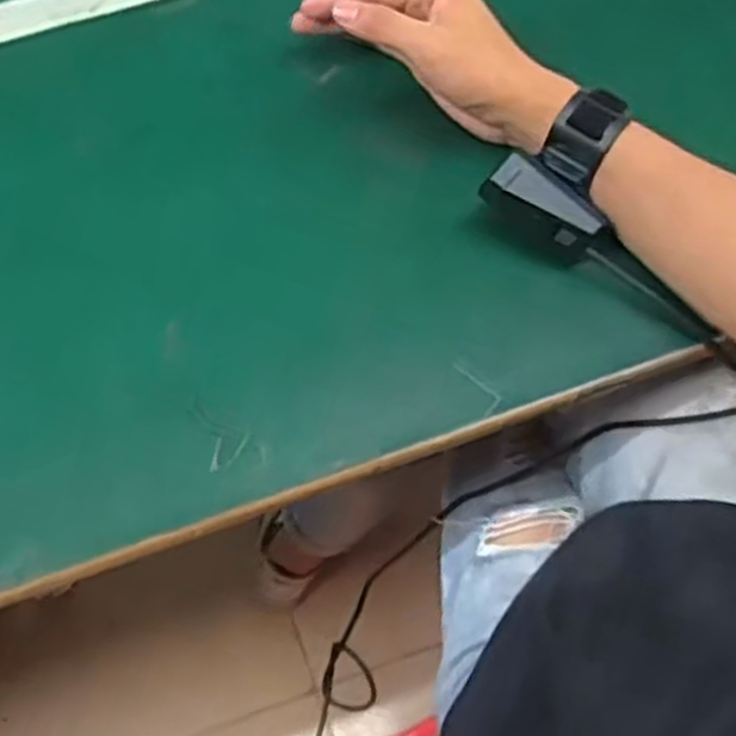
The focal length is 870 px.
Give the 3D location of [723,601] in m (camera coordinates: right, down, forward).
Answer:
(0.201, 0.134, 0.504)

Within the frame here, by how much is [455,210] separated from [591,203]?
8.6cm

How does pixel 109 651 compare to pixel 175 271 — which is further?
pixel 109 651

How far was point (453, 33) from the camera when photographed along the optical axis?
523mm

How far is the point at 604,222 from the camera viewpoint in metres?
0.507

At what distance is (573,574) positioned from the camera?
0.563 meters

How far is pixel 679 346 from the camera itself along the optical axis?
511 millimetres

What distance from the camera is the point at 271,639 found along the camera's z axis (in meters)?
1.120

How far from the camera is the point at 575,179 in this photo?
1.681 ft

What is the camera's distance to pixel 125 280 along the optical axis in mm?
570

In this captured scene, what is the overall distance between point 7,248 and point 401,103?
0.275 meters

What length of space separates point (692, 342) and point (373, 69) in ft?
0.898

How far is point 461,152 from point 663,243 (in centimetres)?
14.4

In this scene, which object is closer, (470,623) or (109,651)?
(470,623)

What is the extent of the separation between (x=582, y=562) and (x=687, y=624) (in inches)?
3.32

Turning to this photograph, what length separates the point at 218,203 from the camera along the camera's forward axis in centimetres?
58.5

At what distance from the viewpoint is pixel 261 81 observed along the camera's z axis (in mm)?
609

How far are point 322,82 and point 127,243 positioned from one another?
0.174 m

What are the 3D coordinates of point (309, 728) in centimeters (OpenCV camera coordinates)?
(-7.5, 45.6, 107.7)

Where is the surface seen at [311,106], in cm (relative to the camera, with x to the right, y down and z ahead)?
(-4.0, -17.8, 60.1)
